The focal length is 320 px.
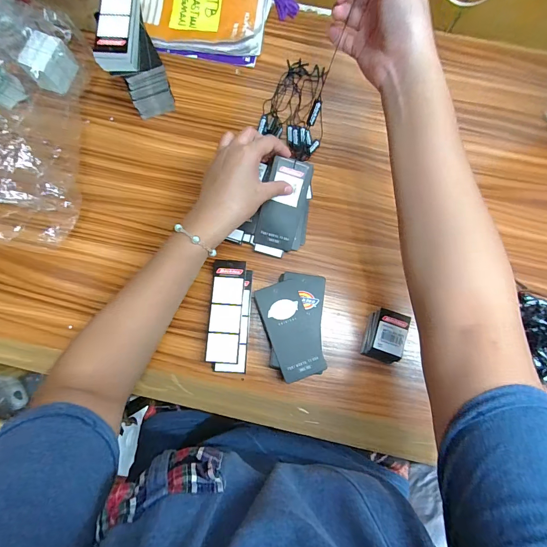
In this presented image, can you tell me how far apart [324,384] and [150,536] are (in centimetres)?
23.6

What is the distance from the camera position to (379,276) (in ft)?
1.340

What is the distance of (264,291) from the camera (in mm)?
373

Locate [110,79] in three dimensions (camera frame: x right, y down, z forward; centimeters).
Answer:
(-24.0, -28.5, 46.5)

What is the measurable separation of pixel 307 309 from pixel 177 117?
1.087ft

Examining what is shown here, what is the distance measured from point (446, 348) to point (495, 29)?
0.538m

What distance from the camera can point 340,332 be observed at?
1.288ft

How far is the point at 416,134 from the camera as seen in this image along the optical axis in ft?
0.864

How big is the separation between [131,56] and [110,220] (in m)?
0.199

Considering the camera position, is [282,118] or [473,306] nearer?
[473,306]

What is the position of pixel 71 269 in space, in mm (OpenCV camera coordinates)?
(-251, -4, 396)

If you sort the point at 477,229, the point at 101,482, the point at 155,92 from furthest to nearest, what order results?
the point at 155,92 → the point at 477,229 → the point at 101,482

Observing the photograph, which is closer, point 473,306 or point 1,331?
point 473,306

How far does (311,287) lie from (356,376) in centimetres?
11.9

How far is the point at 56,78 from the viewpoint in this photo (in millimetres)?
426

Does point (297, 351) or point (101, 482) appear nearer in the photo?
point (101, 482)

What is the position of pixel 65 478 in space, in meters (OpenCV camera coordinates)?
(-0.132, 0.130, 0.202)

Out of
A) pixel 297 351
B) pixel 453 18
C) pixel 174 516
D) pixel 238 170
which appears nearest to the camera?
pixel 174 516

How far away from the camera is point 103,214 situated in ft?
1.362

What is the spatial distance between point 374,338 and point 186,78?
0.441 metres

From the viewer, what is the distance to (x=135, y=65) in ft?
1.253

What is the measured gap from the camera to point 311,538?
180 millimetres

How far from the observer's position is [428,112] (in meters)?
0.257
